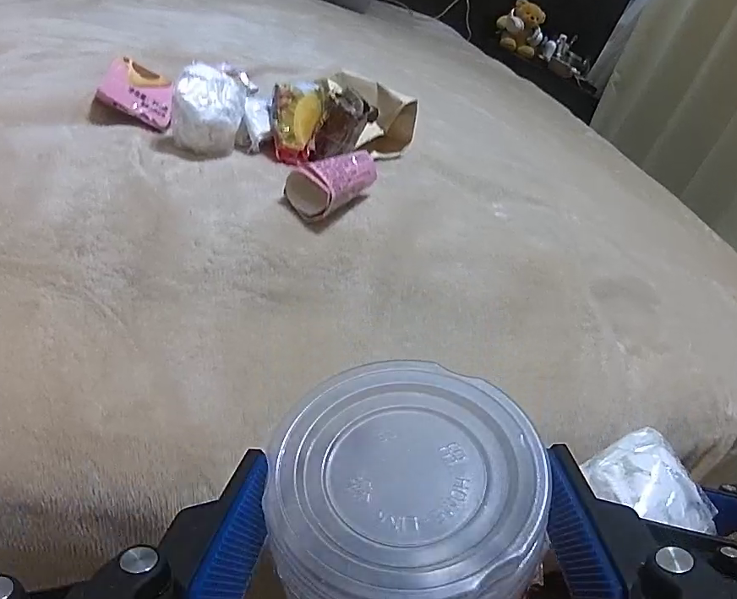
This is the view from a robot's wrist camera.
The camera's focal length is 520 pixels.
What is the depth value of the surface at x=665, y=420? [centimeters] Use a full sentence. The z-distance from the camera to the surface at x=665, y=420 is 33.4 cm.
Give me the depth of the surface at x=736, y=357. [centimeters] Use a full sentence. Measured from the camera, the surface at x=736, y=357 is 44.3 cm away.
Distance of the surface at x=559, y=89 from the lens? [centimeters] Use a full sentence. Looking through the camera, the surface at x=559, y=89 is about 204.3 cm away.
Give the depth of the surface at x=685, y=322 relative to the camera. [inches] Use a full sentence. The surface at x=685, y=322 is at a depth of 17.2 in.
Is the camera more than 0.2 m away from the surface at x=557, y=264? yes
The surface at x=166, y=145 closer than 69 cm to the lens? yes
